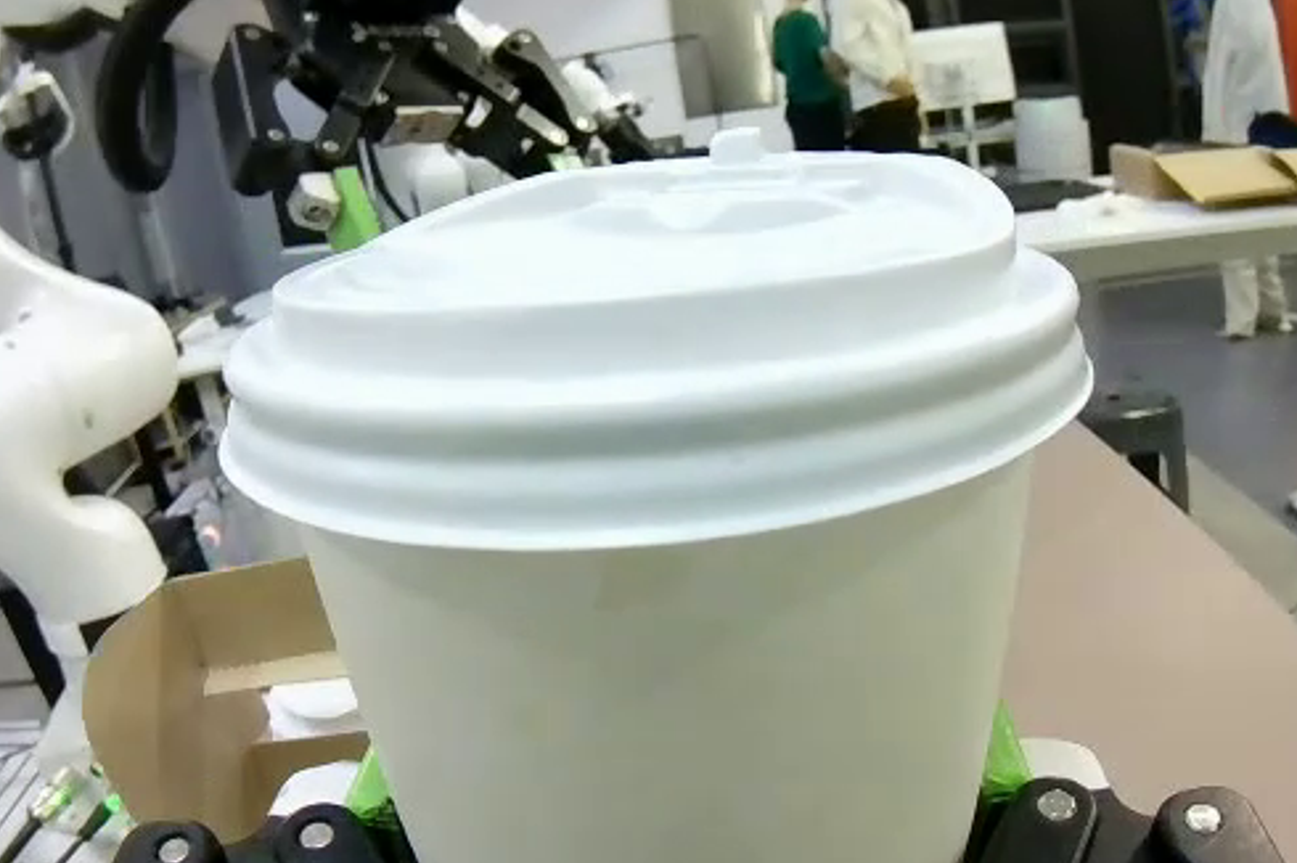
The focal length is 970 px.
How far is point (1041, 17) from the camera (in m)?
5.521
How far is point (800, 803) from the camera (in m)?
0.077
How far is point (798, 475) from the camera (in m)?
0.063
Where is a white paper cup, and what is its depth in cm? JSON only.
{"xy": [644, 454], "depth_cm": 6.3}
